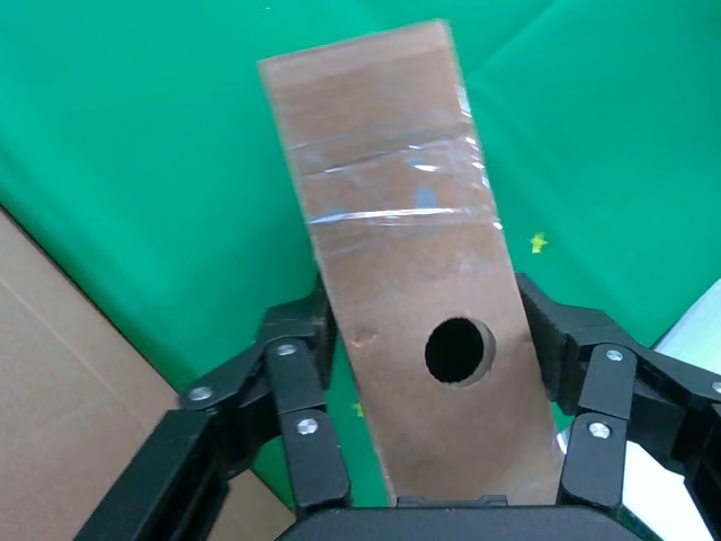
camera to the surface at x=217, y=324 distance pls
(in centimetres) About 35.2 centimetres.
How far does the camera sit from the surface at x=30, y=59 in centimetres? About 33.2 centimetres.
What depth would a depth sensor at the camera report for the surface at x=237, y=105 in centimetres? About 34.6 centimetres.
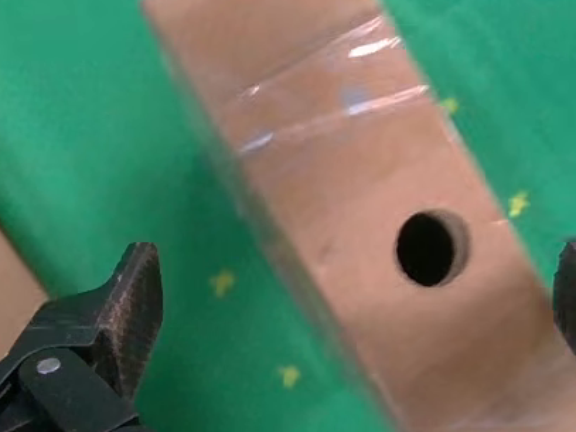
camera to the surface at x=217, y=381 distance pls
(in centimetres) About 38.1 centimetres.
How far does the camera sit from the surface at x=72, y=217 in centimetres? About 36.7 centimetres.
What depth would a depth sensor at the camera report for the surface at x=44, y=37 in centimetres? About 36.4 centimetres.
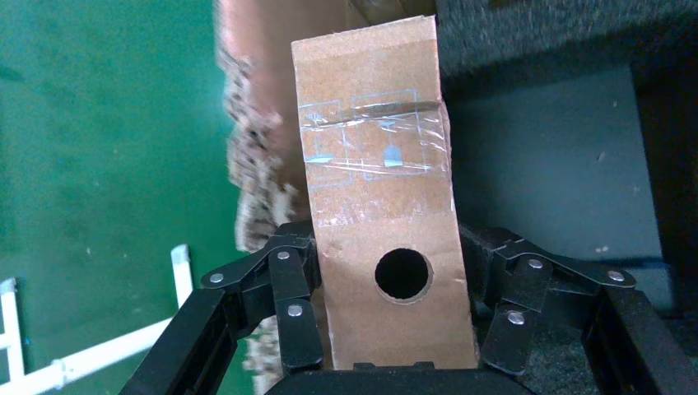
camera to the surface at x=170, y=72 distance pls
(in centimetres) About 41.7 centimetres.
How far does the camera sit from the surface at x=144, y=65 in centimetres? About 43.0 centimetres.
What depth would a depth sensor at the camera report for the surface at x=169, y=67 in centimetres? About 41.8 centimetres.
